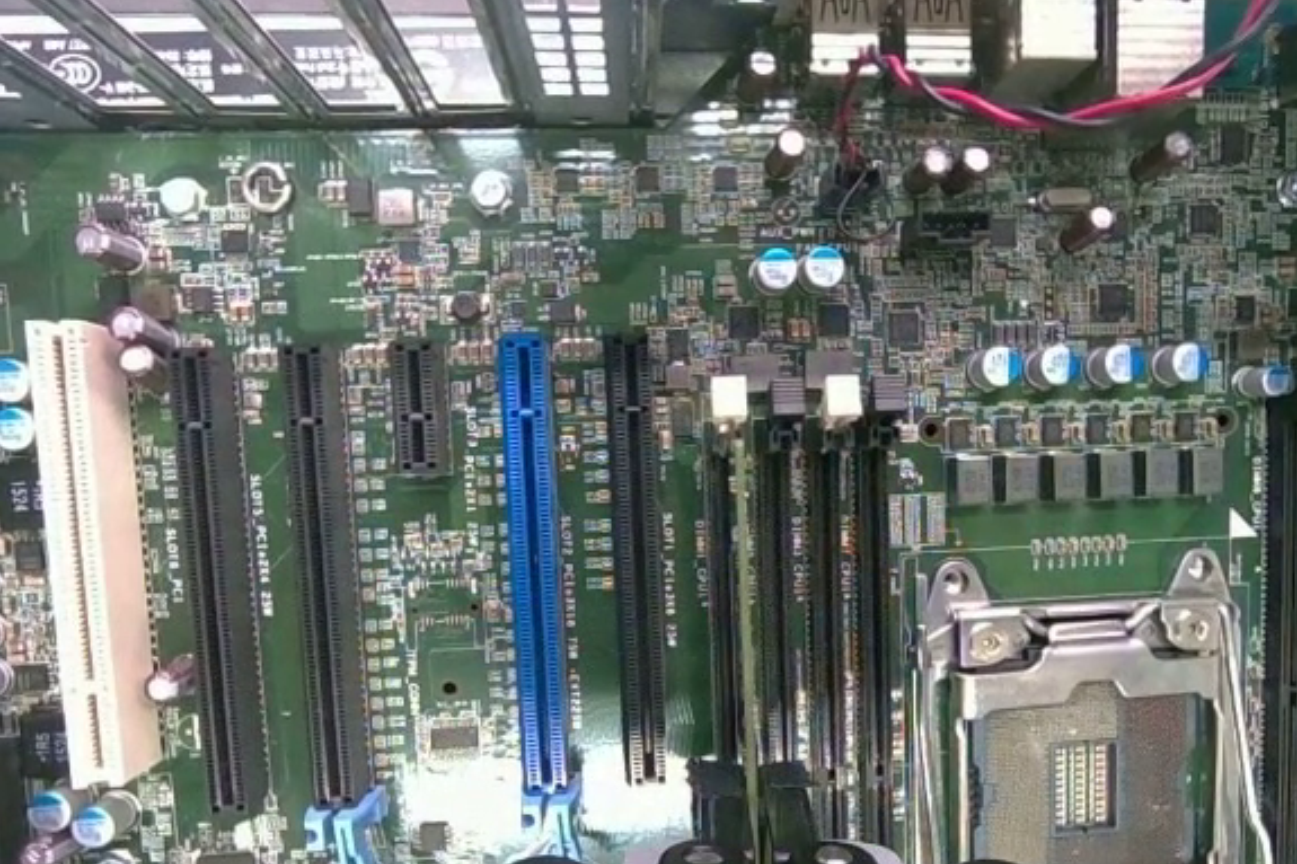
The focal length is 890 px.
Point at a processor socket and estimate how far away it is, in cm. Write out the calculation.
Pixel: (1083, 743)
Opposite edges: (920, 758), (1249, 746)
Size in pixels = sqrt((1249 - 920)^2 + (758 - 746)^2) = 329 px
True size ≈ 7.5 cm
Depth = focal length * true size / size in pixels = 890 * 7.5 / 329 = 20.3 cm
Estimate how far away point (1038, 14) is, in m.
0.156
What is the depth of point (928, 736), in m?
0.191
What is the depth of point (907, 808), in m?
0.193
